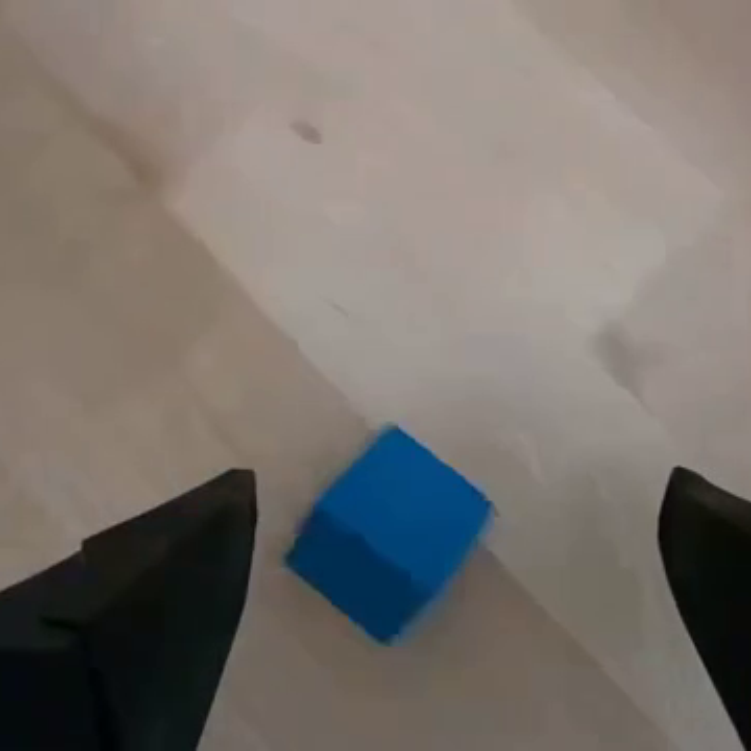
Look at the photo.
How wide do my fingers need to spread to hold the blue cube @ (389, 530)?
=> approximately 0.033 m
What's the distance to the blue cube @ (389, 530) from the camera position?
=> approximately 0.143 m
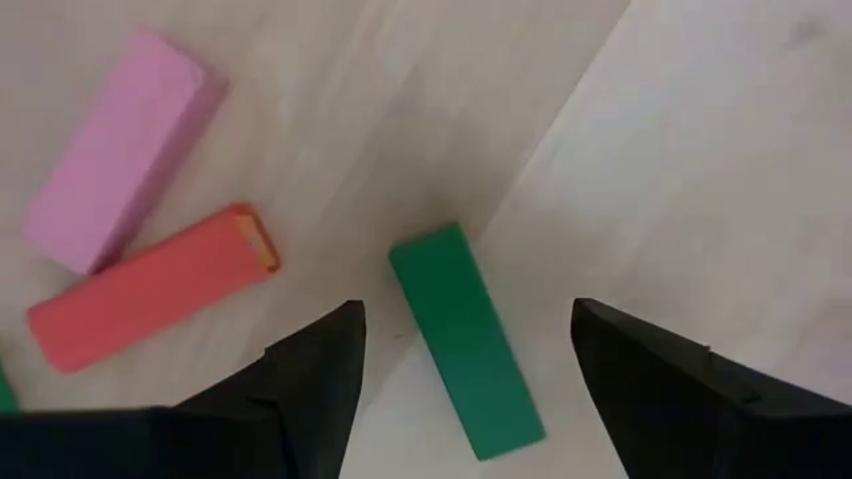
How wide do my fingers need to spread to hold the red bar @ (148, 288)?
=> approximately 0.024 m
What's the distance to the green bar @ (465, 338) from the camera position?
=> approximately 0.142 m
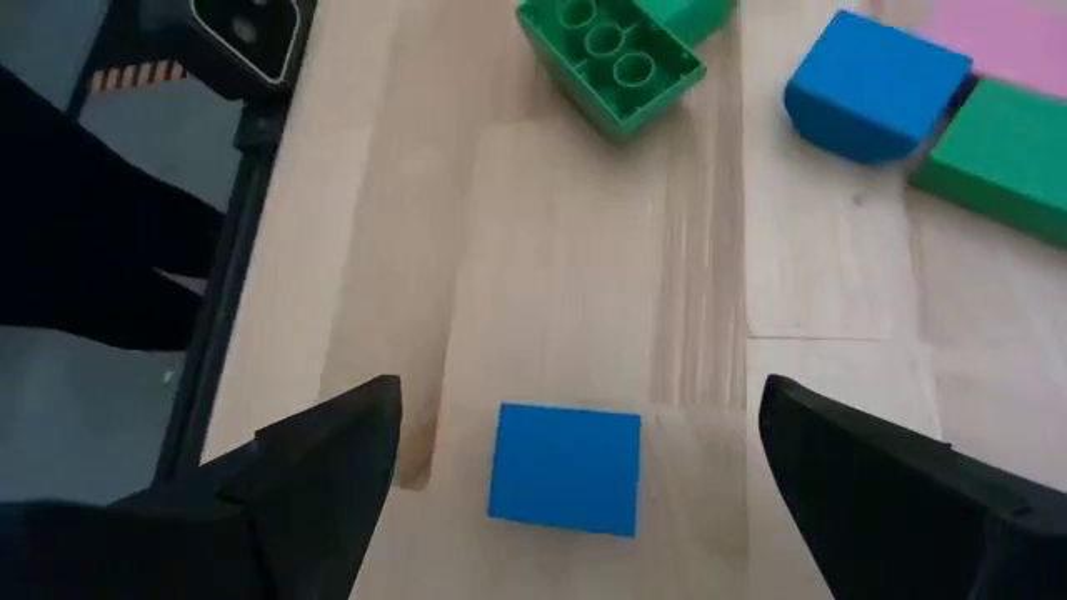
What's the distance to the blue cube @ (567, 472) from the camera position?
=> approximately 0.139 m
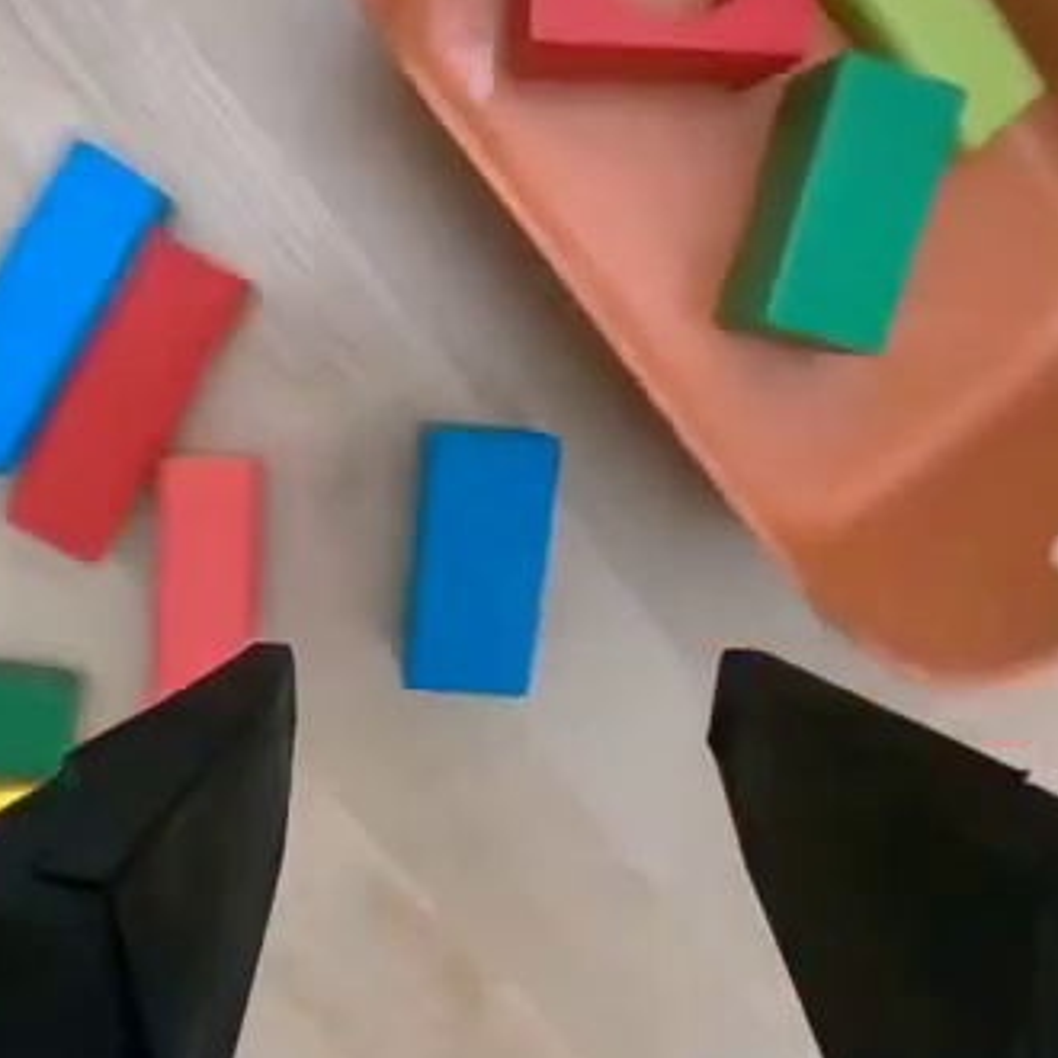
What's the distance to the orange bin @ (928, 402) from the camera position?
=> approximately 0.264 m
